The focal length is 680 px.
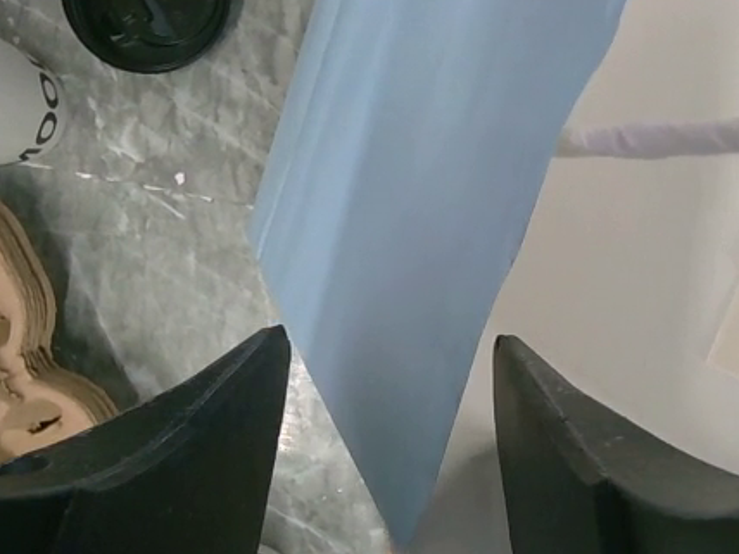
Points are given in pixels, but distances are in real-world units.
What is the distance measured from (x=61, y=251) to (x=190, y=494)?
35.8 cm

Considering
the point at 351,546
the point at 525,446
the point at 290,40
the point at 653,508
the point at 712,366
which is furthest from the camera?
the point at 351,546

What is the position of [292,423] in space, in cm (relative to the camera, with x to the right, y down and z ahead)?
(-4.6, 8.8, 41.1)

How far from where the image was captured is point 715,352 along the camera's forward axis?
0.182 meters

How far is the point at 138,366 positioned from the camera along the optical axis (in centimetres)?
41.4

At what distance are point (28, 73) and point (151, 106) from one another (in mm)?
64

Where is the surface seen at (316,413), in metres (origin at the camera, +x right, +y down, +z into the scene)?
(-0.031, 0.082, 0.409)

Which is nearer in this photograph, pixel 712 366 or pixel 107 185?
pixel 712 366

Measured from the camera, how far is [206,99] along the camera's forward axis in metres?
0.392

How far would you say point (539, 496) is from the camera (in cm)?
9.3

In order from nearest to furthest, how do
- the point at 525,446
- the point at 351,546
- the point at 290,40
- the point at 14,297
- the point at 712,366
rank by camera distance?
the point at 525,446 < the point at 712,366 < the point at 14,297 < the point at 290,40 < the point at 351,546

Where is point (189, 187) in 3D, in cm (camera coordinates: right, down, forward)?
(-10.4, -5.2, 39.9)

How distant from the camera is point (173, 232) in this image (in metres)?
0.403

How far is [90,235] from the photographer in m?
0.407

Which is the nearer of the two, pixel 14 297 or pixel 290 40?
pixel 14 297

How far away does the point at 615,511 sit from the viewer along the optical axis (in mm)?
60

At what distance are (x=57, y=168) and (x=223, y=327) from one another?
133 mm

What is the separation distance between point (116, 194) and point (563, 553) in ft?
1.228

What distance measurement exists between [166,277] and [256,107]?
0.112 metres

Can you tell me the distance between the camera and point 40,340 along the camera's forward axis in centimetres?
36.6

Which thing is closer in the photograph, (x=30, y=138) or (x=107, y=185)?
(x=30, y=138)

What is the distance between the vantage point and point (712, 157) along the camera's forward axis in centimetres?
19.8

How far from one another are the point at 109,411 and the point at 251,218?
12.8 cm
